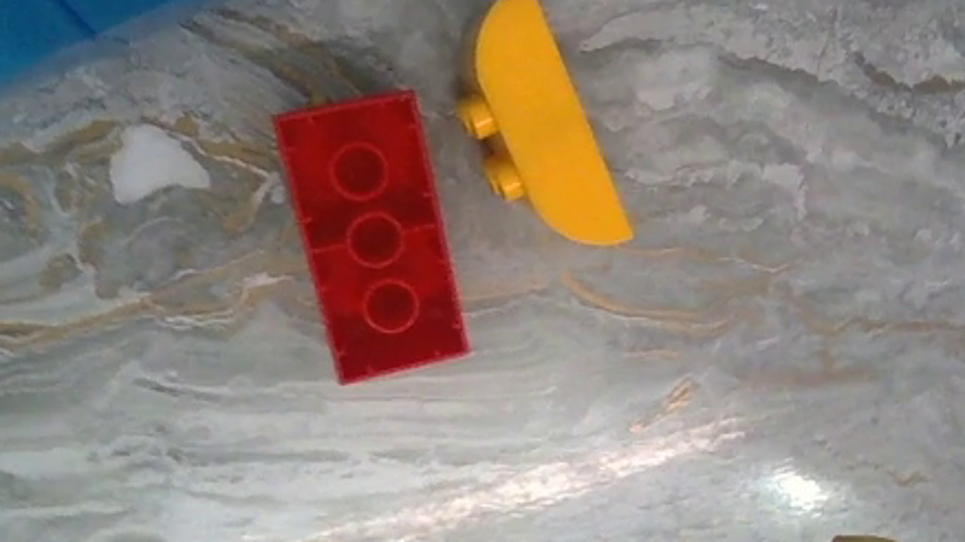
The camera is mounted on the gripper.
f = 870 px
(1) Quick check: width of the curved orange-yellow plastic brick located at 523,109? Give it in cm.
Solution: 2.3 cm
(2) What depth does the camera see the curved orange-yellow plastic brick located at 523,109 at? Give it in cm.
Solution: 19.3 cm
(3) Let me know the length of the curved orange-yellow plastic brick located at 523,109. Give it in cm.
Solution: 5.3 cm
